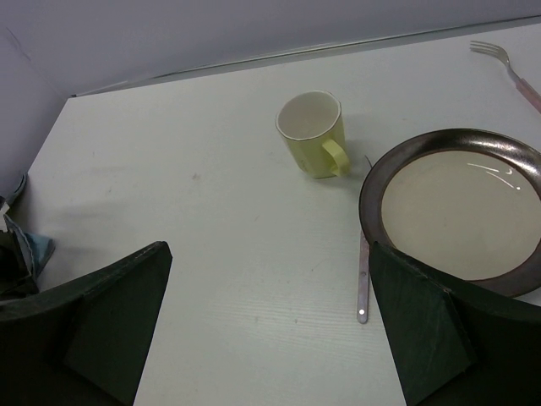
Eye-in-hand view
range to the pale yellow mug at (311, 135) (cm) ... 42
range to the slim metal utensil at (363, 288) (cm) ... 40
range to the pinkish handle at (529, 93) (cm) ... 45
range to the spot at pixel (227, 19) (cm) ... 63
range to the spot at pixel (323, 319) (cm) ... 40
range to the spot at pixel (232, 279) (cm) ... 47
